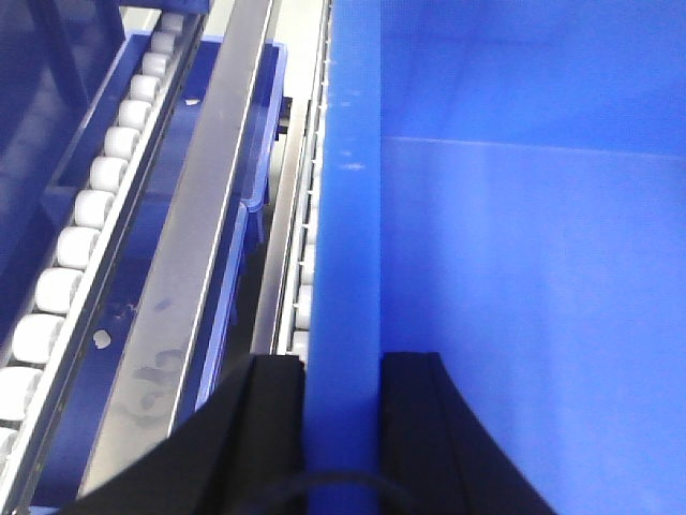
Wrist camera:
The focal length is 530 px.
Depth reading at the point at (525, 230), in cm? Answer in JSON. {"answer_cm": 29.2}
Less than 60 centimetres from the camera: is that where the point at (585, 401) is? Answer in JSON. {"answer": true}
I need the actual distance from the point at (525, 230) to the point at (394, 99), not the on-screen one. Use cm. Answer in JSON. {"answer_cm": 10.4}
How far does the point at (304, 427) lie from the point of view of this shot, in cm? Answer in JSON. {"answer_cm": 9.3}
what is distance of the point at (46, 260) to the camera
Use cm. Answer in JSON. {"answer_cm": 37.7}
